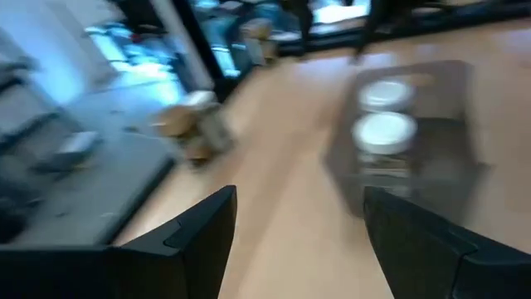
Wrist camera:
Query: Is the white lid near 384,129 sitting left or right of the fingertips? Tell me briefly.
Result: To grasp the white lid near 384,129, the jaws have to slide right.
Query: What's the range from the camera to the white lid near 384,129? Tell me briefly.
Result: From the viewpoint of this photo, the white lid near 384,129 is 23.8 centimeters away.
